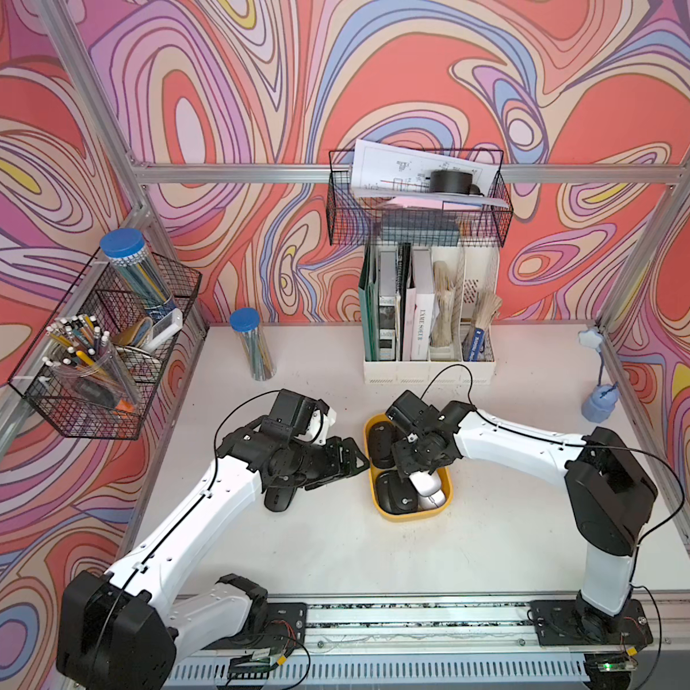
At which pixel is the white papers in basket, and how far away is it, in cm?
(376, 167), 86.9 cm
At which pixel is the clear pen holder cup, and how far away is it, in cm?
(77, 346), 61.2 cm
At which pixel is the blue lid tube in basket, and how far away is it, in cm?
(126, 249), 70.6 cm
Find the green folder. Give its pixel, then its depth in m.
(369, 290), 0.883 m
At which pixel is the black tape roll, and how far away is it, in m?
(441, 181), 0.840 m
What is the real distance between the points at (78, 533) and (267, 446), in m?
0.504
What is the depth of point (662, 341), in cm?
101.6
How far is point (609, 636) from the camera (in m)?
0.668
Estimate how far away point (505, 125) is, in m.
0.871
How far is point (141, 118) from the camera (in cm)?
83.7
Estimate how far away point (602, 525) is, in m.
0.483
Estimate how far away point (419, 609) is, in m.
0.782
